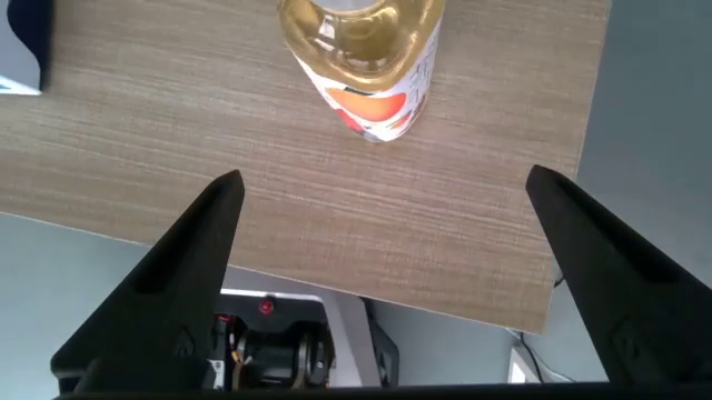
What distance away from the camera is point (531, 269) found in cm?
26.5

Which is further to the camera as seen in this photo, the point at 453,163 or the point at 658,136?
the point at 658,136

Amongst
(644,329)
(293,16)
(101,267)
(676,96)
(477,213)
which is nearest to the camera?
(644,329)

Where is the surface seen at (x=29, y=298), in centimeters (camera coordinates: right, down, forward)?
(-101.9, 31.6, 112.7)

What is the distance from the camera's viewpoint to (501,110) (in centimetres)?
26.8

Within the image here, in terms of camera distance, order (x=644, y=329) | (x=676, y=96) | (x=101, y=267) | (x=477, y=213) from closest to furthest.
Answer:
(x=644, y=329) → (x=477, y=213) → (x=676, y=96) → (x=101, y=267)

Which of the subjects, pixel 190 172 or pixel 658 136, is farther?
pixel 658 136

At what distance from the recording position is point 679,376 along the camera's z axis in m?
0.064

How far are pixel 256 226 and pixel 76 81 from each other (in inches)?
7.87

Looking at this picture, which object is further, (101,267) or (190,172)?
(101,267)

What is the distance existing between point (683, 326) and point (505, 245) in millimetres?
209

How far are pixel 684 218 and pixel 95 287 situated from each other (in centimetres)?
164.5

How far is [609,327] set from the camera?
0.270 ft

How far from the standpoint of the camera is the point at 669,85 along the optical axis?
0.894 m

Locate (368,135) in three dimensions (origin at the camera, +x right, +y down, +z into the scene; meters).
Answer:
(0.009, -0.042, 0.242)

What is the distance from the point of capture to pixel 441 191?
272 millimetres

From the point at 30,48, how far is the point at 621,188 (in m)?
1.112

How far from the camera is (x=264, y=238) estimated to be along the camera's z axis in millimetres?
285

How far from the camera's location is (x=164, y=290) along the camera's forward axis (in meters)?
0.075

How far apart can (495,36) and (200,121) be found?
0.237 meters

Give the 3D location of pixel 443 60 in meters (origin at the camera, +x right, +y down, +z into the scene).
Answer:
(0.067, -0.104, 0.272)

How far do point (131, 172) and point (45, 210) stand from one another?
0.087m

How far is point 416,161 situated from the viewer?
0.897 ft
